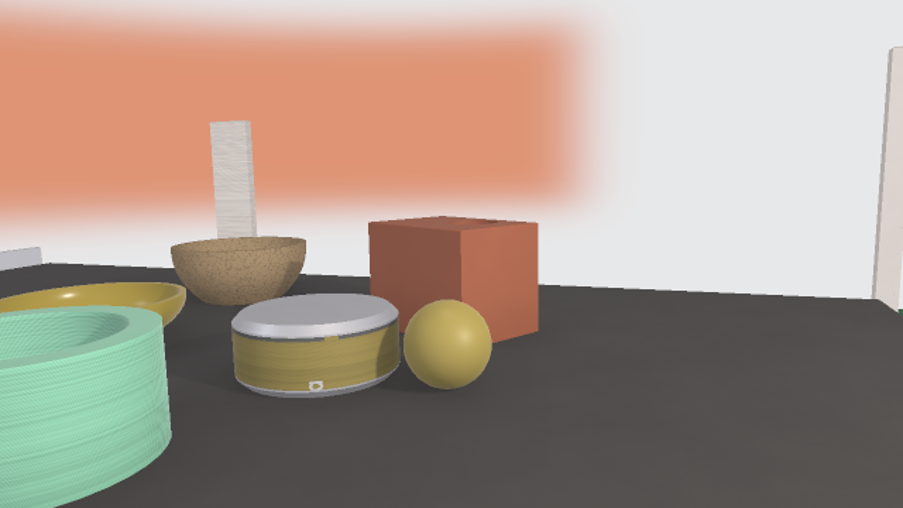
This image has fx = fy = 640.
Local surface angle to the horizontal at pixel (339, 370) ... 90°
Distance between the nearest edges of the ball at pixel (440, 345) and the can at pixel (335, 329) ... 0.9cm
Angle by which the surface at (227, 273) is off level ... 74°
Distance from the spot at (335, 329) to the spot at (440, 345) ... 5.0cm
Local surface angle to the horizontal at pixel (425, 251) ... 90°
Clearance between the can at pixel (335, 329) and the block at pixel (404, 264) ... 3.8cm
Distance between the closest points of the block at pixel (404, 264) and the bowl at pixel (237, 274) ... 10.5cm
